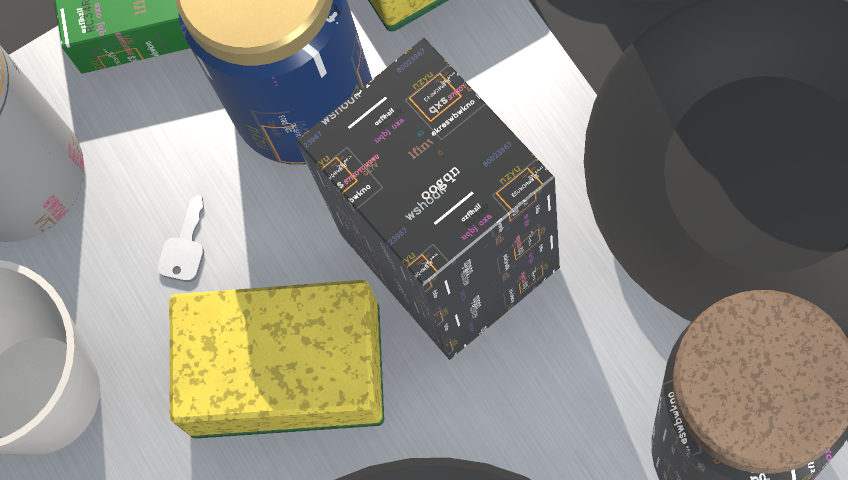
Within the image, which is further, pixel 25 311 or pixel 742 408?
pixel 25 311

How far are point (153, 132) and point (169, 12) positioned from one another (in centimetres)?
5.8

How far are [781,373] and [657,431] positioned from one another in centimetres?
9.1

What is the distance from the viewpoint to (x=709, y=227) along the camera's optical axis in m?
0.715

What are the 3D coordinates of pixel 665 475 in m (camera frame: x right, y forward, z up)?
(0.098, 0.656, -0.095)

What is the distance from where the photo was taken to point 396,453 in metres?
0.703

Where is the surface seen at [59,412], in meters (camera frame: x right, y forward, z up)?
(-0.148, 0.657, -0.070)

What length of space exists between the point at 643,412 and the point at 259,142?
20.6cm

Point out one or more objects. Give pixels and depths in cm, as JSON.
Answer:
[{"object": "box", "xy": [436, 196], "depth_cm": 60.6}, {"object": "sponge", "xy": [275, 359], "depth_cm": 68.0}]

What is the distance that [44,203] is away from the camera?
72.3cm

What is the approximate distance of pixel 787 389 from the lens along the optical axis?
551 mm

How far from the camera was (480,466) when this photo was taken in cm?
60.2

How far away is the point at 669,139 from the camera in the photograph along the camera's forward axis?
2.391 ft

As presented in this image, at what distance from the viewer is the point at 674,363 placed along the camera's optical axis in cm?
57.5

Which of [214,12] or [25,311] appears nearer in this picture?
[214,12]

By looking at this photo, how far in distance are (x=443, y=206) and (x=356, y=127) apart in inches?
1.83

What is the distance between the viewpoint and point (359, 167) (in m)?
0.612

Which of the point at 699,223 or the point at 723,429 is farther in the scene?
the point at 699,223
